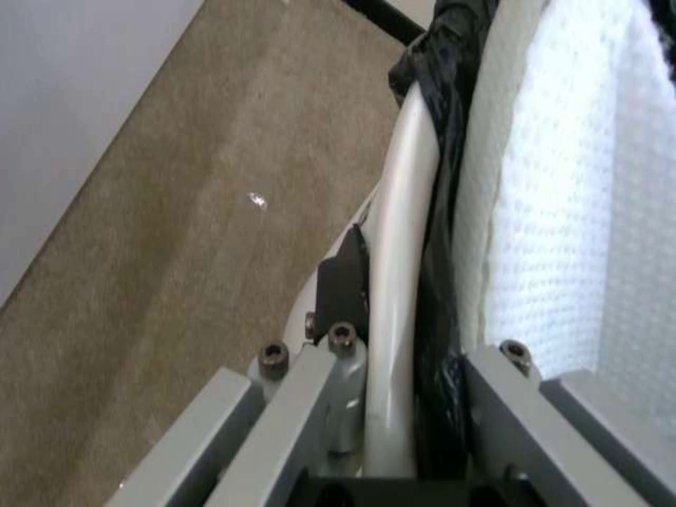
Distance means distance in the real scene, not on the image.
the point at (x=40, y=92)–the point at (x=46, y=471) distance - 31 cm.
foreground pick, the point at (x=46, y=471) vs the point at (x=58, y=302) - The point at (x=46, y=471).
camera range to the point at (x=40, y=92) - 36 cm.
